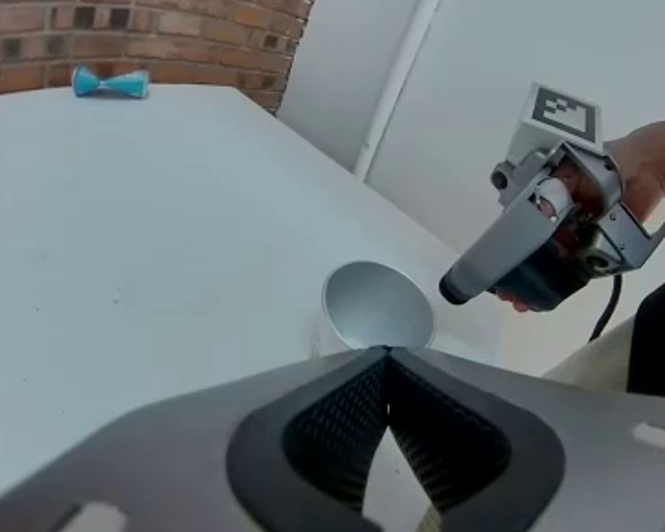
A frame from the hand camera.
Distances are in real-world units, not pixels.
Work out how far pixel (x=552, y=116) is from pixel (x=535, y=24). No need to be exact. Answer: approx. 42 centimeters
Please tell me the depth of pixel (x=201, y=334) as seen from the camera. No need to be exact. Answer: approx. 22 centimeters
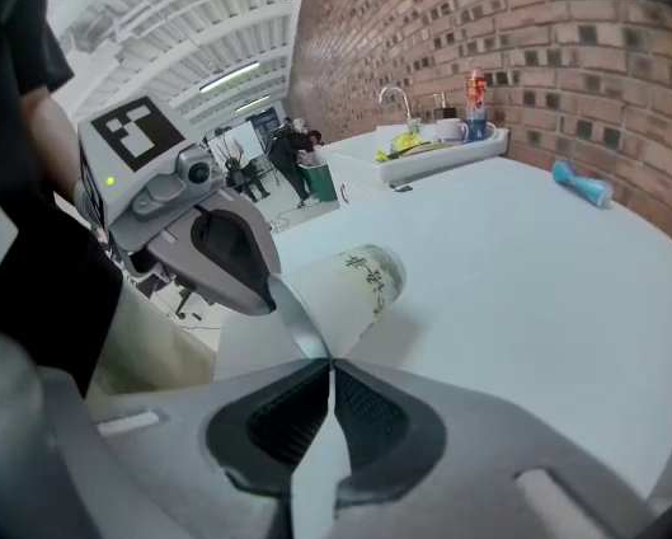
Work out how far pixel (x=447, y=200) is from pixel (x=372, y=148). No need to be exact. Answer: approx. 105 centimeters
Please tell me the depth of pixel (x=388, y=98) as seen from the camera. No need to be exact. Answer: approx. 93 centimeters
